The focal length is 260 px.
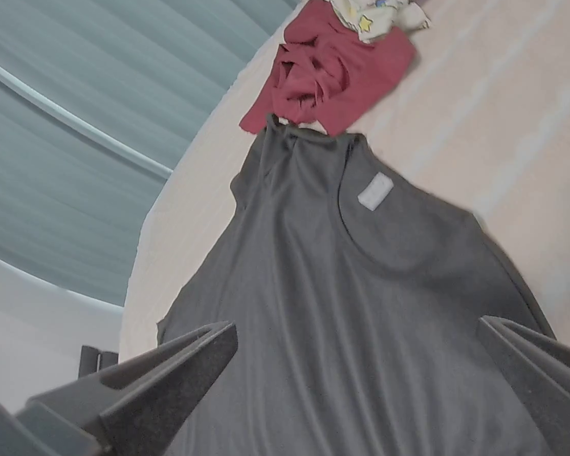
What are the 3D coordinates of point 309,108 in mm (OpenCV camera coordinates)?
(30, -168, 353)

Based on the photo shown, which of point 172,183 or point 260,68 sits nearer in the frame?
point 260,68

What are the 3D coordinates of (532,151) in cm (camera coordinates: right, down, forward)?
(16.8, -4.9, 12.6)

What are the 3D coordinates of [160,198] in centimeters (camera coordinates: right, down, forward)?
(-66.6, -14.3, 139.5)

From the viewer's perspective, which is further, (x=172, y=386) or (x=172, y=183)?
(x=172, y=183)

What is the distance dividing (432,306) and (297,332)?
13.6 centimetres

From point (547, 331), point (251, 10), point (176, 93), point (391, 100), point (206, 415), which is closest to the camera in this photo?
point (547, 331)

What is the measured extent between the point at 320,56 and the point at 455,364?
392 mm

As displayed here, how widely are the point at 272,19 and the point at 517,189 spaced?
5.352 ft

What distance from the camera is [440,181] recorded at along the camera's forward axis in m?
0.184

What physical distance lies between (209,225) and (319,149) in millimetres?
330

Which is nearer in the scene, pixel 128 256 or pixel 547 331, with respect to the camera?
pixel 547 331

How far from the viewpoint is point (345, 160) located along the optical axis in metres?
0.275

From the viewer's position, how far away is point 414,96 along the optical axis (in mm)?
235

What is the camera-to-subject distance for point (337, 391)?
191 millimetres

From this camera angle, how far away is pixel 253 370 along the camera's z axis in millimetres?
285

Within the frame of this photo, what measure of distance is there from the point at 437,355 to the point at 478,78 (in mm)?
238

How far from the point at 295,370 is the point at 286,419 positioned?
48 mm

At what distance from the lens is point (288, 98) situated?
366 mm

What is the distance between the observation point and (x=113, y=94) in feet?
4.357

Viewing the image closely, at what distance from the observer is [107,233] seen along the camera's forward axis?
188.9cm

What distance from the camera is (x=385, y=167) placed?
230 mm

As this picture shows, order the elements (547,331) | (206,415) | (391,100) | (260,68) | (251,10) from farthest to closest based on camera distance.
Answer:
(251,10) > (260,68) > (206,415) > (391,100) > (547,331)
